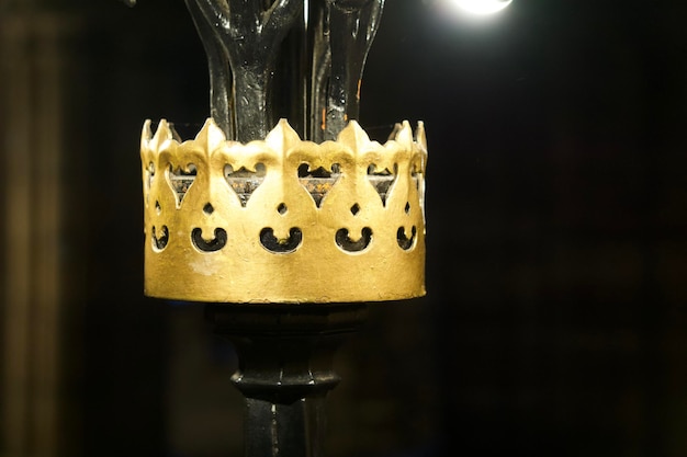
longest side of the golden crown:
0.8 feet
